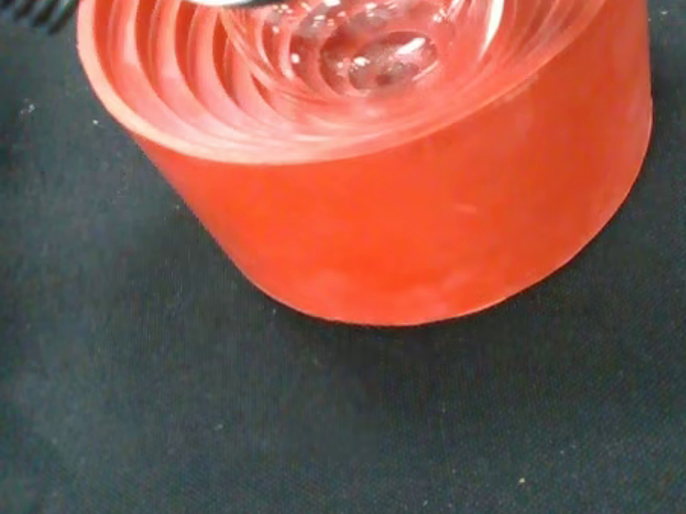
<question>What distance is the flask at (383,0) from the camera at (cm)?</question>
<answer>15.7 centimetres</answer>
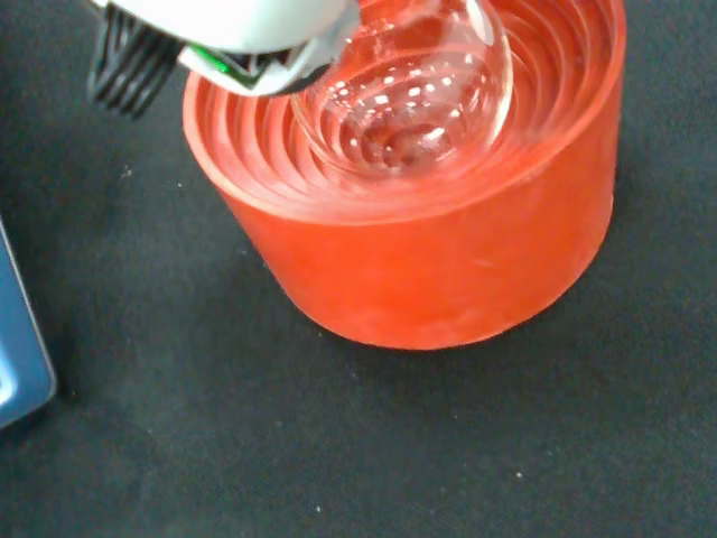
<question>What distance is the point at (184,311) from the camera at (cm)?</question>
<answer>18.5 centimetres</answer>
